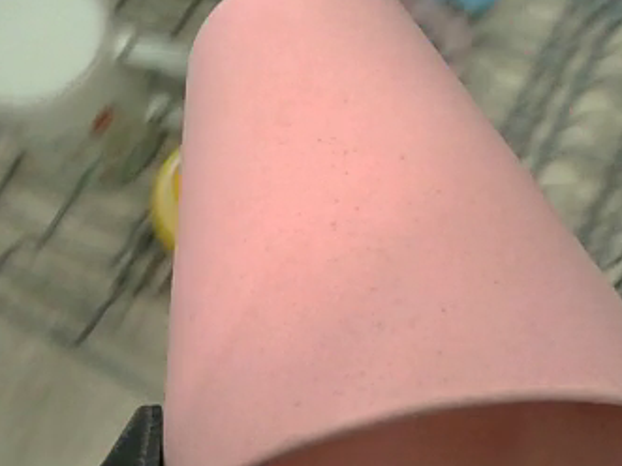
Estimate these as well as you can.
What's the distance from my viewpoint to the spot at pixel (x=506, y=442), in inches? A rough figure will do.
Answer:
6in
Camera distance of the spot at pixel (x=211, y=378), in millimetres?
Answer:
105mm
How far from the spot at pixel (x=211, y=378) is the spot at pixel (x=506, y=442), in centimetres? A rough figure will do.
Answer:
8cm
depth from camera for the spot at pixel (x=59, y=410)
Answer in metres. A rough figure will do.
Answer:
0.47m
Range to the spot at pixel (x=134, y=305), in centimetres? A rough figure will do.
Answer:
49cm
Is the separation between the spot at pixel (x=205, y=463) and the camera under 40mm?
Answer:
no
